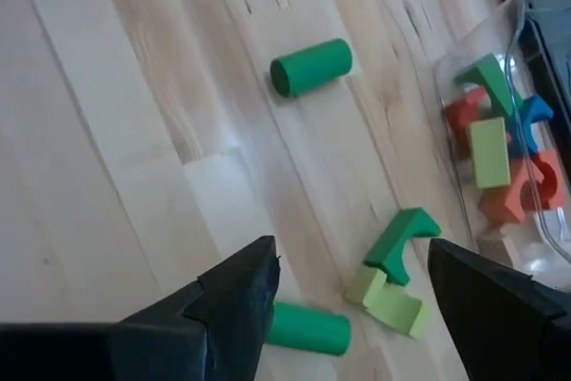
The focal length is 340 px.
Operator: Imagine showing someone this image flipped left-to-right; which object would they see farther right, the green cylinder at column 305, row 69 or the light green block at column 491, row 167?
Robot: the green cylinder
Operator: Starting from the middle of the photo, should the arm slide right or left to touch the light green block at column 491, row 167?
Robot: right
